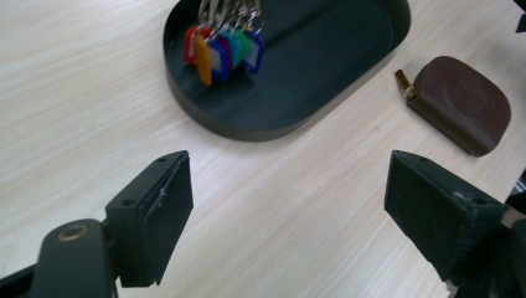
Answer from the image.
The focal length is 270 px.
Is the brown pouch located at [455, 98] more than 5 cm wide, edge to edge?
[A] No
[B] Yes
[B]
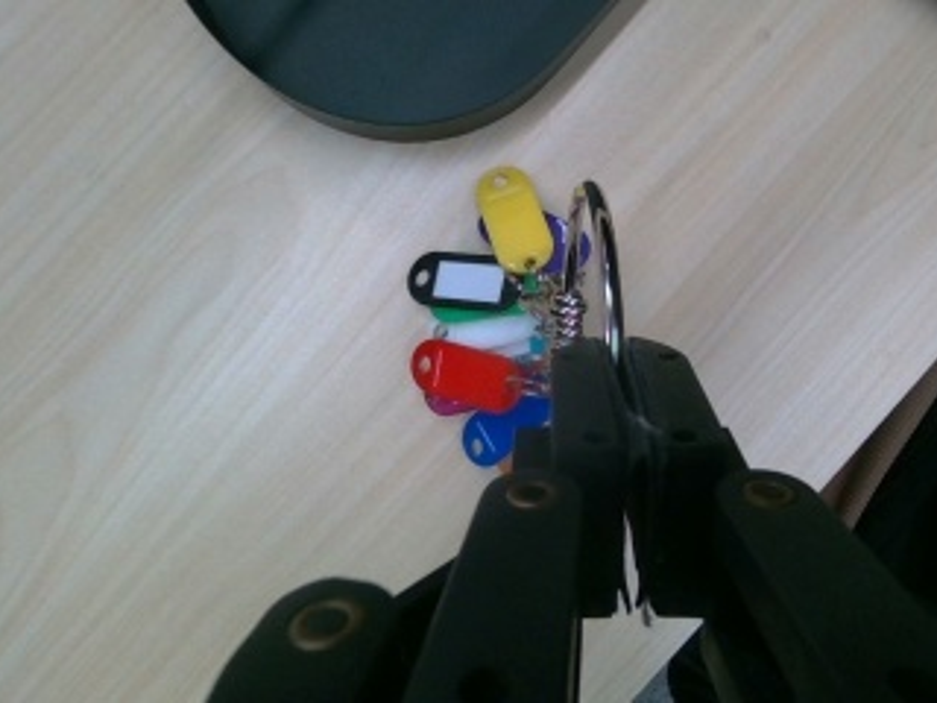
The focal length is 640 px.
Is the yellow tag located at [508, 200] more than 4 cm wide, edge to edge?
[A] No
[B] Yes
[A]
